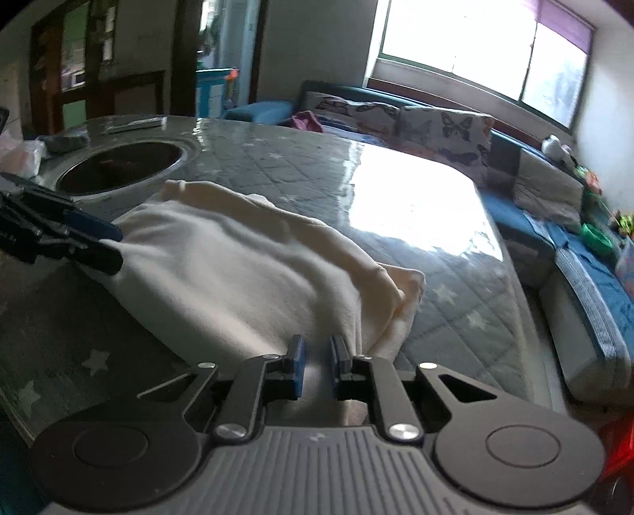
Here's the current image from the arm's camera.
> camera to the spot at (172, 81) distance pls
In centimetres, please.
193.5 centimetres.
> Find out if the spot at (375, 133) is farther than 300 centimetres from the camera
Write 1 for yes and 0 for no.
0
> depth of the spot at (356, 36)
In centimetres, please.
148.7 centimetres.
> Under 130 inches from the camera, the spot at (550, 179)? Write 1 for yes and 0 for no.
1
